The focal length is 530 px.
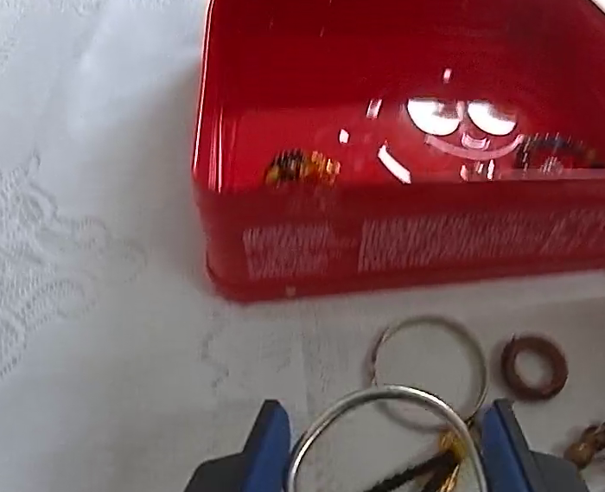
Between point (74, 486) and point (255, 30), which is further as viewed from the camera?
point (255, 30)

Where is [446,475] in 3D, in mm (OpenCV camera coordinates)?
(52, 85, 179)

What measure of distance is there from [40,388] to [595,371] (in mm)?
245

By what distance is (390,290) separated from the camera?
9.17 inches

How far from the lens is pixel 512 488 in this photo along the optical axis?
8.6 cm

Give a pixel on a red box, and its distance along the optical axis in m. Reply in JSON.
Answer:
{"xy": [436, 125], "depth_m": 0.307}

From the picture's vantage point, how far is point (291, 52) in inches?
13.97

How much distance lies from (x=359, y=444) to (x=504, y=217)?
0.106m

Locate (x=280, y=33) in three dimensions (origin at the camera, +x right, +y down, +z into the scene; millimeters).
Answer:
(-20, -154, 366)

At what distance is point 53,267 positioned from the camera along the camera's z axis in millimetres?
245

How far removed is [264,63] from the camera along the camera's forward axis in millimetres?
345

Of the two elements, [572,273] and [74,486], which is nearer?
[74,486]

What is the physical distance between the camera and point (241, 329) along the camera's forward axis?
22.3 cm

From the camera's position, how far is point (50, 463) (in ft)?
0.609

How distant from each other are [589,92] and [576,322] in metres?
0.189

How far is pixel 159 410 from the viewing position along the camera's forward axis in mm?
200

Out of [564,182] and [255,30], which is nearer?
[564,182]

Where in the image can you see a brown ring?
(535,367)

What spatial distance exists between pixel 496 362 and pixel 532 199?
7.1cm
